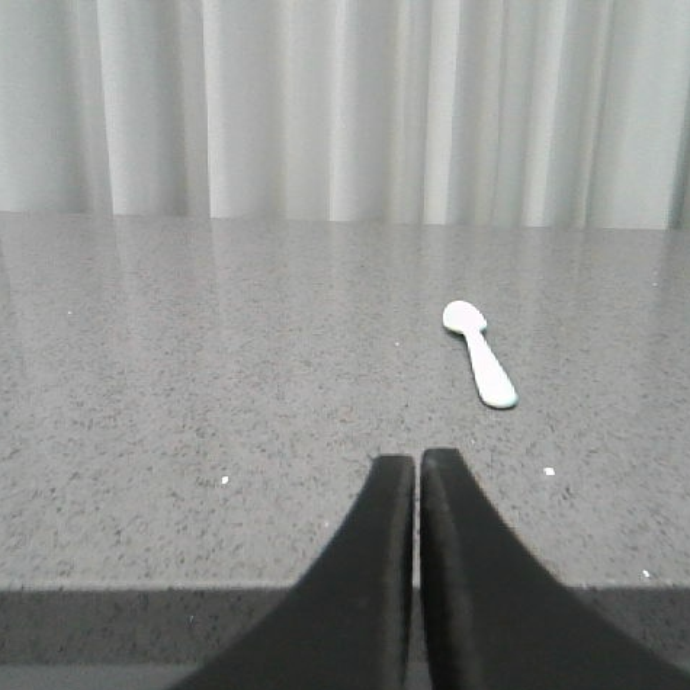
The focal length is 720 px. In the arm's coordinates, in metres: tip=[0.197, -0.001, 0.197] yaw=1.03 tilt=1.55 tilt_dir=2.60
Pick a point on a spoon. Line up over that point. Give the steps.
Spoon: pixel (462, 318)
Spot straight below the gripper: below the image
Offset right in the image ≈ 0.050 m
Offset up in the image ≈ 0.395 m
Image right, in the arm's axes = (cos(yaw), sin(yaw)) = (cos(1.03), sin(1.03)) = (0.515, 0.857)
Image up, in the arm's axes = (-sin(yaw), cos(yaw)) = (-0.857, 0.515)
Move = offset right × image right + offset up × image up = 0.050 × (0.515, 0.857) + 0.395 × (-0.857, 0.515) = (-0.313, 0.246) m
Goal = tip + move = (0.197, -0.001) + (-0.313, 0.246) = (-0.116, 0.245) m
Length of the move = √((-0.313)² + 0.246²) = 0.398 m
Lined up already (within 0.02 m)? 0.398 ≥ 0.02, so no
